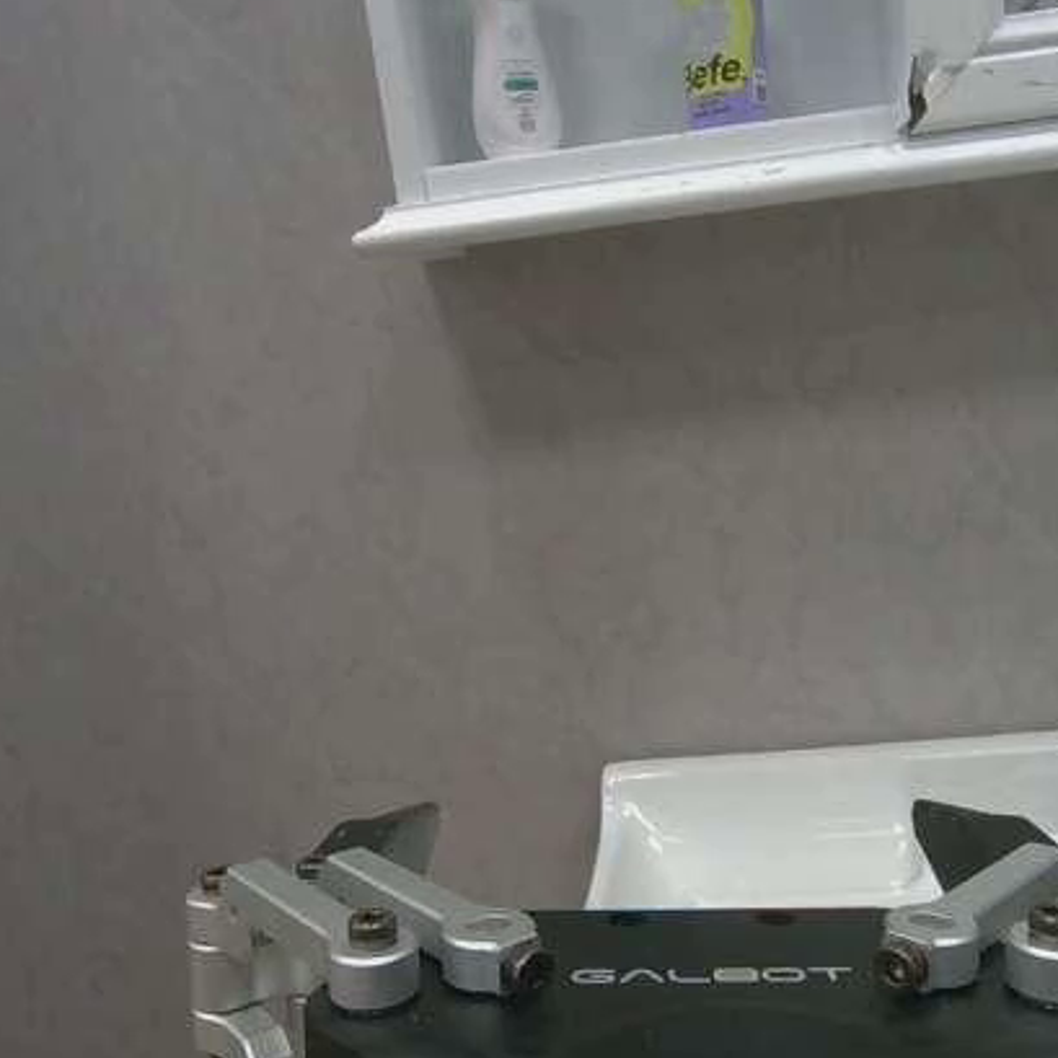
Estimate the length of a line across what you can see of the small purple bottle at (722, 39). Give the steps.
True size ≈ 4.0 cm
Edges: (686, 41), (761, 37)
Size in the image = √((761 - 686)² + (41 - 37)²) = 75 px
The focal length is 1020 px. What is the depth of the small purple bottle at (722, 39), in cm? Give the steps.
Distance from the camera = focal length × true size / size in the image = 1020 × 4.0 / 75 = 54.4 cm
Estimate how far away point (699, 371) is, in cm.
66.5
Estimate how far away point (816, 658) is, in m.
0.713
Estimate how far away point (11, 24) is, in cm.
64.9
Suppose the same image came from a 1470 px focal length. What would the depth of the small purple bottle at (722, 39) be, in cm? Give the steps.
Distance from the camera = focal length × true size / size in the image = 1470 × 4.0 / 75 = 78.4 cm
